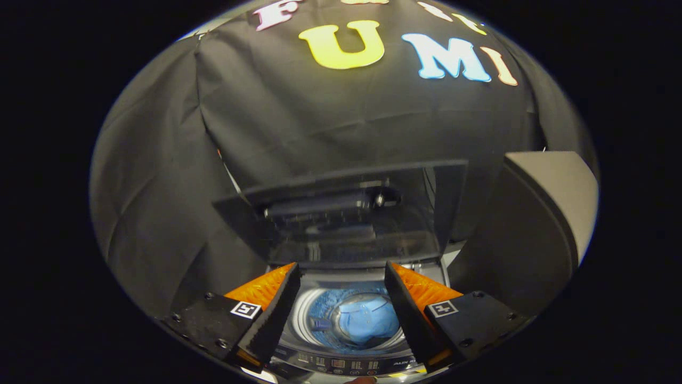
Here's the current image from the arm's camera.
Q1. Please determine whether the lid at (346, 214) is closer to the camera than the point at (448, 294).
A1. Nope.

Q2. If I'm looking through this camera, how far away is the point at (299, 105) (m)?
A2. 0.574 m.

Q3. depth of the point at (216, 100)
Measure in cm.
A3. 44.1 cm.

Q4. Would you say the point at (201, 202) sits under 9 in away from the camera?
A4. Nope.

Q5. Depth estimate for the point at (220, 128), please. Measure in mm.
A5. 517 mm.

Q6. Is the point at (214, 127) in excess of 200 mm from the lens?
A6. Yep.

